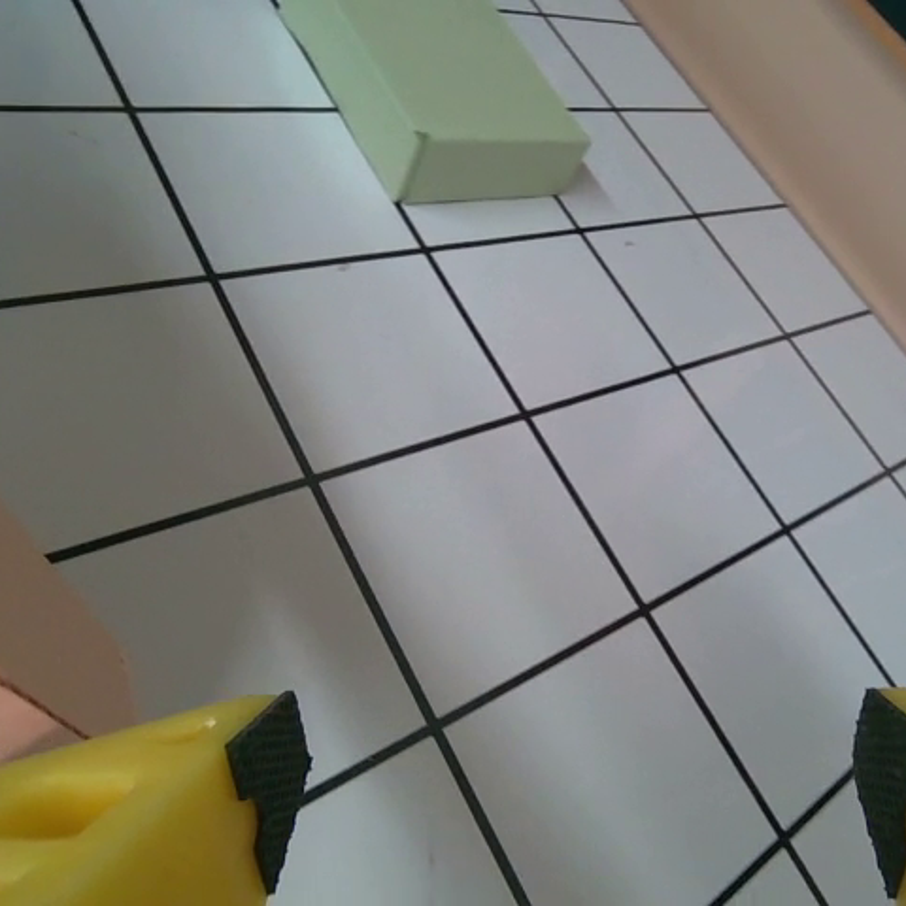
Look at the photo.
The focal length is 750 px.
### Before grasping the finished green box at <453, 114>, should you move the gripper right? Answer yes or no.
no

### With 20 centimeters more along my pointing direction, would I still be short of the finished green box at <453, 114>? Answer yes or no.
yes

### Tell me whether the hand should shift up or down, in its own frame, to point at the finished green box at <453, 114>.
up

